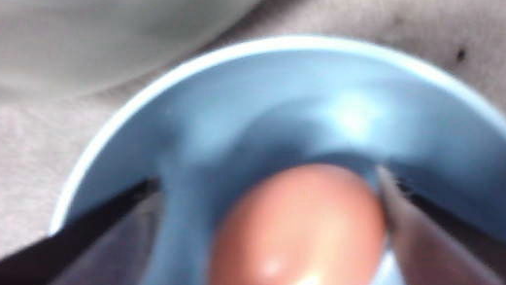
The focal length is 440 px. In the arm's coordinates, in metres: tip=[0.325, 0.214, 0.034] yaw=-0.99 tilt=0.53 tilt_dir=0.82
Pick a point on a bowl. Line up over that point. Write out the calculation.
Bowl: at (277, 65)
Going straight down, the gripper lands at: (273, 188)
Error right in the image ≈ 0.004 m
Error up in the image ≈ 0.031 m
Image right, in the arm's axes = (cos(yaw), sin(yaw)) = (cos(-0.99), sin(-0.99)) = (0.549, -0.836)
Image up, in the arm's axes = (-sin(yaw), cos(yaw)) = (0.836, 0.549)
Move = error right × image right + error up × image up = 0.004 × (0.549, -0.836) + 0.031 × (0.836, 0.549) = (0.028, 0.014) m
Goal = tip + move = (0.325, 0.214) + (0.028, 0.014) = (0.353, 0.228) m
Length of the move = √(0.028² + 0.014²) = 0.031 m
Lined up to begin with (within 0.02 m)? 0.031 ≥ 0.02, so no
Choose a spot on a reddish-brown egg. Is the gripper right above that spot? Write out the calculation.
Reddish-brown egg: at (295, 246)
Going straight down, the gripper lands at: (273, 188)
Error right in the image ≈ 0.008 m
Error up in the image ≈ -0.013 m
Image right, in the arm's axes = (cos(yaw), sin(yaw)) = (cos(-0.99), sin(-0.99)) = (0.549, -0.836)
Image up, in the arm's axes = (-sin(yaw), cos(yaw)) = (0.836, 0.549)
Move = error right × image right + error up × image up = 0.008 × (0.549, -0.836) + (-0.013) × (0.836, 0.549) = (-0.006, -0.014) m
Goal = tip + move = (0.325, 0.214) + (-0.006, -0.014) = (0.319, 0.200) m
Length of the move = √((-0.006)² + (-0.014)²) = 0.015 m
Lined up (within 0.02 m)? 0.015 < 0.02, so yes
